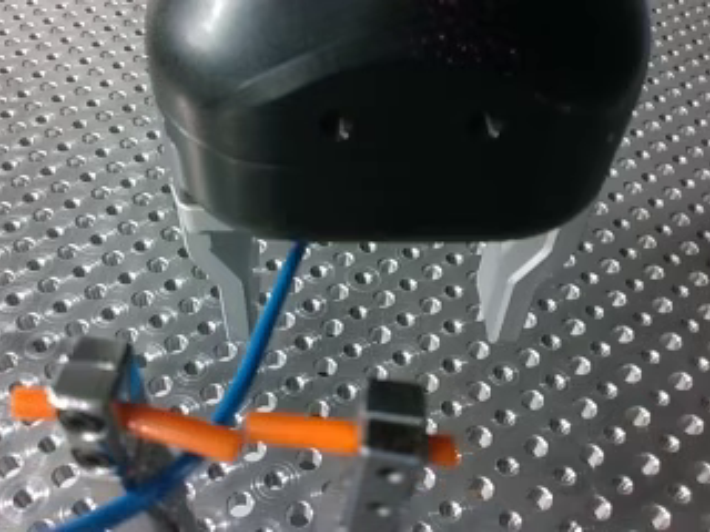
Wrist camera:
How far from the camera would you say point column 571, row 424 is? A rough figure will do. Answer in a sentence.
I'd estimate 0.26m.
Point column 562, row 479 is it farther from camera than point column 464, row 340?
no
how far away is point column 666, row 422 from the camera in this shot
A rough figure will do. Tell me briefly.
0.26m from the camera.
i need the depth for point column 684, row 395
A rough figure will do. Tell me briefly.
Around 0.27m.
